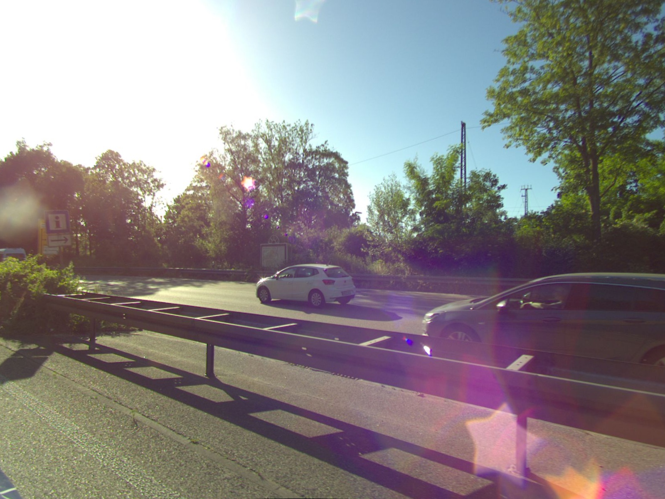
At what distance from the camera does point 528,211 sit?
35576 millimetres

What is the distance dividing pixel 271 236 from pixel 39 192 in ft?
131

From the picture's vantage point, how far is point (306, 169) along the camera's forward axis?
4678 cm

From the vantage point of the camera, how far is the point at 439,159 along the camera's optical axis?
68.5 feet

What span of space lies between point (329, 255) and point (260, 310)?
15.3m

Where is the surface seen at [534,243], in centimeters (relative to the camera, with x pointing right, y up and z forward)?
(907, 26, 1941)

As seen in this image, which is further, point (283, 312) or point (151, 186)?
point (151, 186)

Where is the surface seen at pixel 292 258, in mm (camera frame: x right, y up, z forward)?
(-2524, -525, 26134)

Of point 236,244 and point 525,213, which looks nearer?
point 236,244

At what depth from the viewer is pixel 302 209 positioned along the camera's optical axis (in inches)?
1652

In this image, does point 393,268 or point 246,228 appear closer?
point 393,268

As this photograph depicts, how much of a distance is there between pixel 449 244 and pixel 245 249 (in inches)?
655

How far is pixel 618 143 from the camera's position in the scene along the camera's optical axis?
52.0 ft

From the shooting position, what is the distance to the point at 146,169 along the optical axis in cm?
5537

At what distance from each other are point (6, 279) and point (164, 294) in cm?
947

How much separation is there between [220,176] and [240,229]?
4415mm

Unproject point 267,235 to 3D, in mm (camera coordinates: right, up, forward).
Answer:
(-5003, 1035, 31319)

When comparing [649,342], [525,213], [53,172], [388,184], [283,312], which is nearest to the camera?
[649,342]

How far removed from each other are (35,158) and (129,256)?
25.9 meters

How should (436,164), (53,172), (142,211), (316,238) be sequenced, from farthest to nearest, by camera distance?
(53,172)
(142,211)
(316,238)
(436,164)

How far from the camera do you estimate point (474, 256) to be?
2020 cm

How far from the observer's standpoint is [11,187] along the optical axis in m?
49.7

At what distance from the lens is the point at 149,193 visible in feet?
179
